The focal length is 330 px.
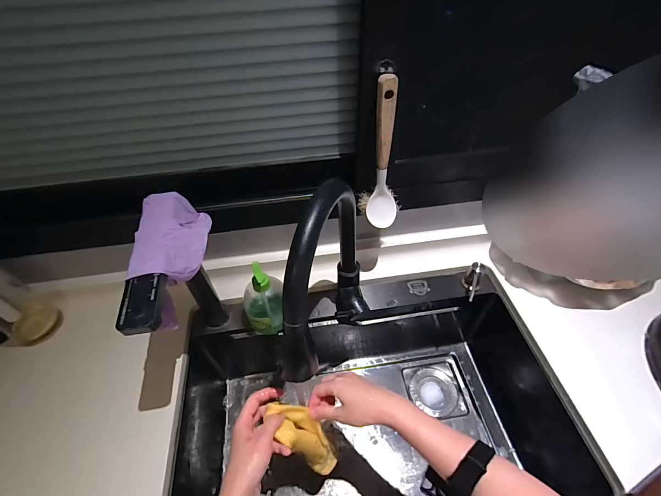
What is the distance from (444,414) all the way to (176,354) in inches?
24.17

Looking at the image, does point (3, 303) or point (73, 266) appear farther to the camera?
point (73, 266)

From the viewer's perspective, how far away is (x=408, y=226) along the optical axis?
0.876 metres

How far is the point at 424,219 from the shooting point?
85.6cm

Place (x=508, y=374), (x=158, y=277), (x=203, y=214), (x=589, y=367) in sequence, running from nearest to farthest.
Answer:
1. (x=158, y=277)
2. (x=203, y=214)
3. (x=589, y=367)
4. (x=508, y=374)

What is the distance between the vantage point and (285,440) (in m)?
0.445

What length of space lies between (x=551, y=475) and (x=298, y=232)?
31.20 inches

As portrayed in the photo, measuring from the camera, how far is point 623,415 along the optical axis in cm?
60.4

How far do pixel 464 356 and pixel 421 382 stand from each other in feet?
0.429

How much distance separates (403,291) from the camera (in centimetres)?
71.6

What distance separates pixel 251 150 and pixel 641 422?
85.0 cm

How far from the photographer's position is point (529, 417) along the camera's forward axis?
783 millimetres

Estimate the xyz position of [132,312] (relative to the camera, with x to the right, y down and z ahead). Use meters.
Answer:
(-0.217, 0.071, 0.362)

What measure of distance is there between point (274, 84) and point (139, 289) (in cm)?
38.0

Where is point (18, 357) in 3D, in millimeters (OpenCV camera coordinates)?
(-574, 202, 607)

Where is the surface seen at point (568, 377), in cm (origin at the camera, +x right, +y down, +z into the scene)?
(50.6, 27.6, 70.1)

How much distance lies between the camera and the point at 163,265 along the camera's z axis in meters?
0.408

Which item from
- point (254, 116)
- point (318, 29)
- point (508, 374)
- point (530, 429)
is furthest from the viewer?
point (508, 374)

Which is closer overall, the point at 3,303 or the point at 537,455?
the point at 3,303

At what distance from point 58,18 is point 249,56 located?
25.4 centimetres

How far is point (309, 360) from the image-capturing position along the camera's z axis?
415 millimetres

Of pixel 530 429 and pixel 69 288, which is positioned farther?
pixel 530 429

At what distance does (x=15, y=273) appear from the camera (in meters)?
0.625
